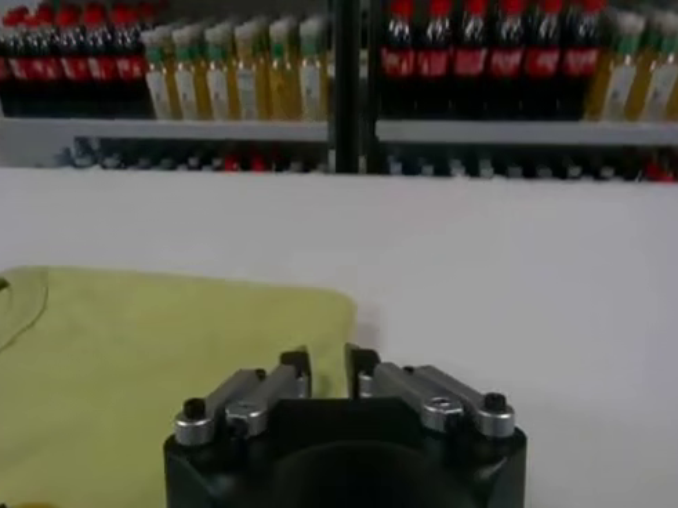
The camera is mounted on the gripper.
(1) The shirt at <108, 374> and the surface at <367, 286>: which one is nearer to the camera?
Solution: the shirt at <108, 374>
(2) The surface at <264, 220> — depth?
Solution: around 452 mm
(3) Between the surface at <380, 260> and the surface at <379, 64>, which is further from where the shot was taken?
Solution: the surface at <379, 64>
(4) How far off is the surface at <292, 329> from whoever took this picture?
Solution: around 308 mm
(5) Let me know whether the surface at <258, 65> is farther from the camera than 400 mm.
Solution: yes
(6) How far into the scene is the surface at <167, 84>, counting from the camera?
Solution: around 1042 mm
